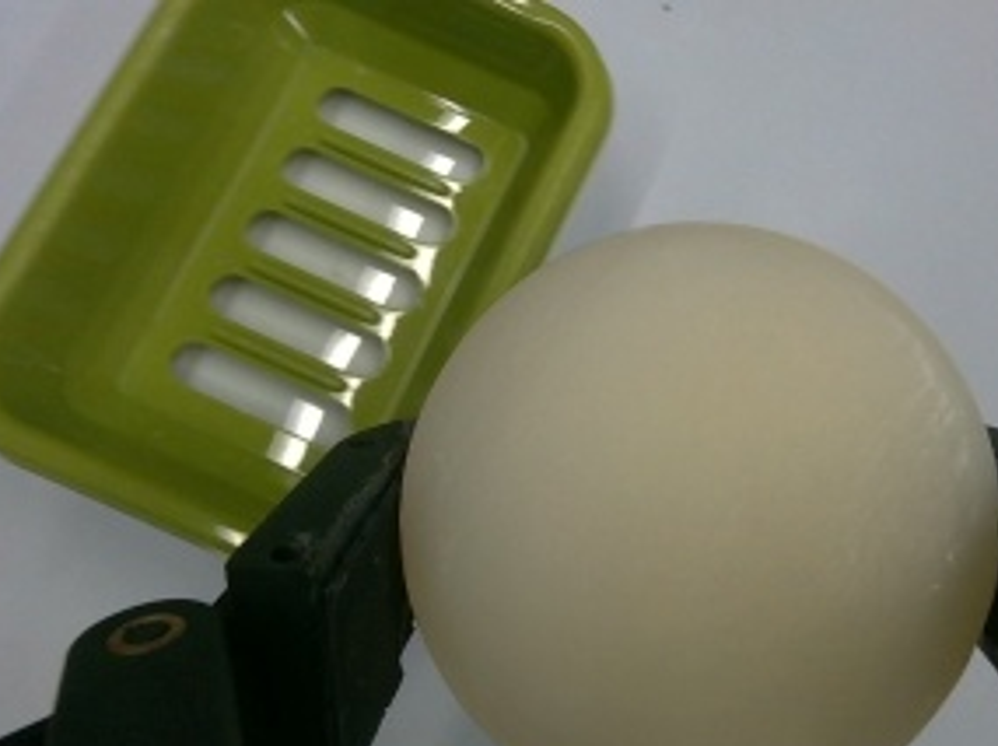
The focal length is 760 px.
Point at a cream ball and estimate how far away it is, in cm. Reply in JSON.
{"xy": [702, 502], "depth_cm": 7.3}
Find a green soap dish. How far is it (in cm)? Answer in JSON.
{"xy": [323, 166], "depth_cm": 18.4}
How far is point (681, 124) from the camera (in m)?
0.201
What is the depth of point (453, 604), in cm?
7.8
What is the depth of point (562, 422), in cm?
7.5
